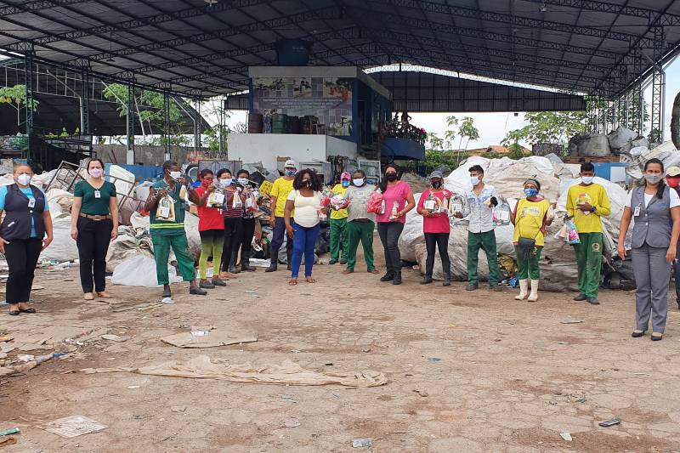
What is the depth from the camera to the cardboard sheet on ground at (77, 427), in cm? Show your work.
Edges: (40, 427), (106, 427)
Physical size across the line of sight ≈ 35.8 cm
Apparent size = 106 - 40 = 66 px
Focal length ≈ 660 px
Distance from the camera = focal length × physical size / apparent size = 660 × 35.8 / 66 = 358.0 cm
